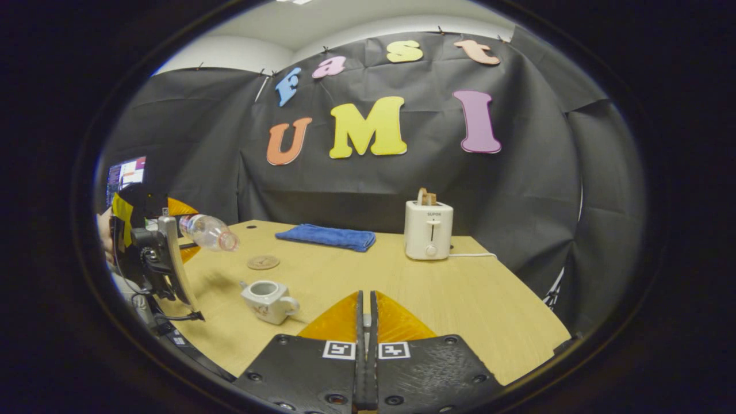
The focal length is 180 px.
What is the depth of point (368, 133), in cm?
71.5
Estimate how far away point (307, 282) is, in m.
0.351
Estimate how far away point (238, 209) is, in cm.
100.8
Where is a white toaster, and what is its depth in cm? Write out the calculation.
Position in the image: (428, 219)
Edges: (404, 226), (451, 229)
Span in the image = sqrt((451 - 404)^2 + (229 - 226)^2) = 47 px
Real span ≈ 12.8 cm
Distance = focal length * real span / span in the image = 180 * 12.8 / 47 = 49.0 cm
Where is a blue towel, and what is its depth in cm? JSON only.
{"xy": [348, 239], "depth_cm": 61.1}
